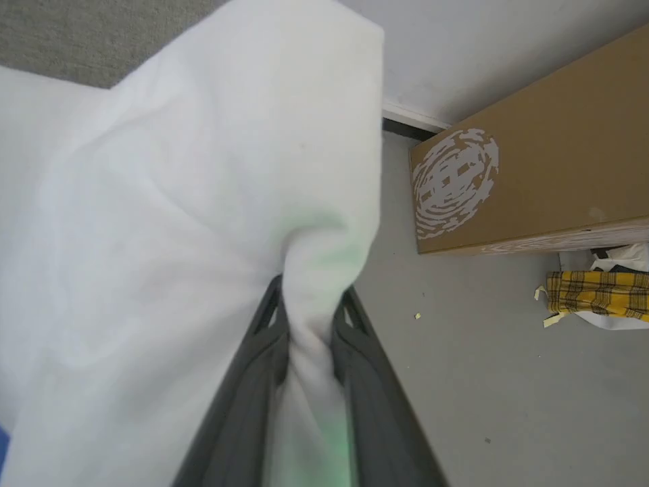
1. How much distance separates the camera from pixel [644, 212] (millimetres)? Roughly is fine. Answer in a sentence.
Measured from the camera, pixel [644, 212] is 417 mm away.
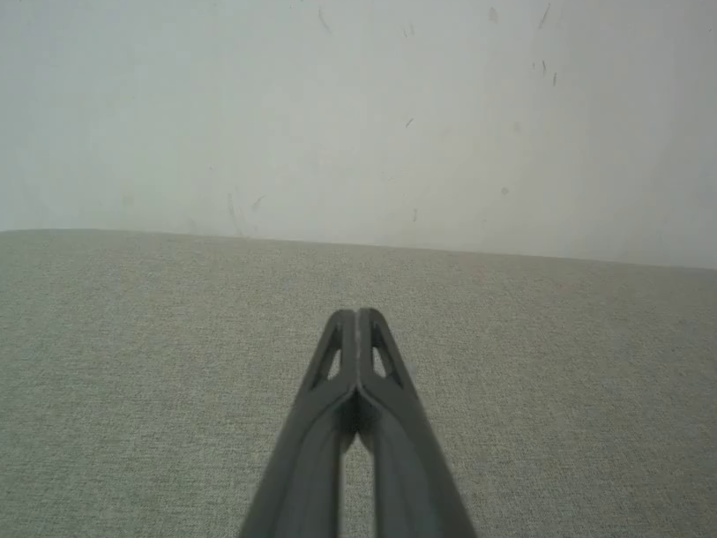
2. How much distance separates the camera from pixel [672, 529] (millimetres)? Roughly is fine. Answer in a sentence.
Measured from the camera, pixel [672, 529] is 222 mm away.
